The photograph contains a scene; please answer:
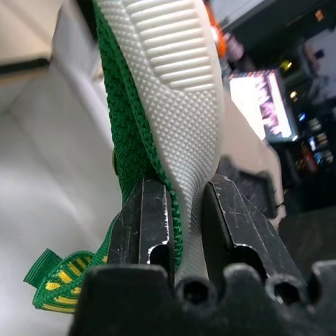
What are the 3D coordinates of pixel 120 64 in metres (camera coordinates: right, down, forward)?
(-0.012, -0.027, 0.071)

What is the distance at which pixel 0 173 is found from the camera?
18.1 cm

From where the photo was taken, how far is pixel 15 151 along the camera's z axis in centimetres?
19.4

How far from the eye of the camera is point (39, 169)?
202 millimetres

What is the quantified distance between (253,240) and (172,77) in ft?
0.14

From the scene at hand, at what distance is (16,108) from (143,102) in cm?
17.4

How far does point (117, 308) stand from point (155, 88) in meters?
0.05

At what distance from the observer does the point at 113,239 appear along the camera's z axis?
62mm

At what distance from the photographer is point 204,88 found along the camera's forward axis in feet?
0.23

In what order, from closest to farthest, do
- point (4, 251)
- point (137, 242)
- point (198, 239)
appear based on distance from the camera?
1. point (137, 242)
2. point (198, 239)
3. point (4, 251)

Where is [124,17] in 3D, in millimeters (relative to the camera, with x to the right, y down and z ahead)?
(-10, -36, 65)

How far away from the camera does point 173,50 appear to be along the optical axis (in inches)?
2.56

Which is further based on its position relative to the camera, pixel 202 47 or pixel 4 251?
pixel 4 251

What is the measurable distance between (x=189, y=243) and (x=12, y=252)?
5.39 inches

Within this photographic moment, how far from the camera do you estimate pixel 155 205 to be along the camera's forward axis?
0.07 metres

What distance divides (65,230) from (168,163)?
0.500 feet

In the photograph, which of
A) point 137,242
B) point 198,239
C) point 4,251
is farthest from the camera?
point 4,251

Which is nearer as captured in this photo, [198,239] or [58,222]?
[198,239]

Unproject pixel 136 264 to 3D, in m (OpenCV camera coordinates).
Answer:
(-0.007, 0.022, 0.064)

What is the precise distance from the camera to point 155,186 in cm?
7.5

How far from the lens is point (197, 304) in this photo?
2.29 inches

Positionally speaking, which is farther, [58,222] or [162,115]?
[58,222]

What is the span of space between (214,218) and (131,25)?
51 mm
